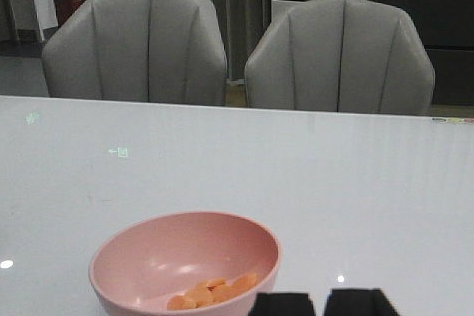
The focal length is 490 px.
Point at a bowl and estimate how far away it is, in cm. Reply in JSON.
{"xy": [163, 255], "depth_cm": 38.0}
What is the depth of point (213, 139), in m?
0.758
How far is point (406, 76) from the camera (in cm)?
120.9
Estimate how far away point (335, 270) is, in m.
0.450
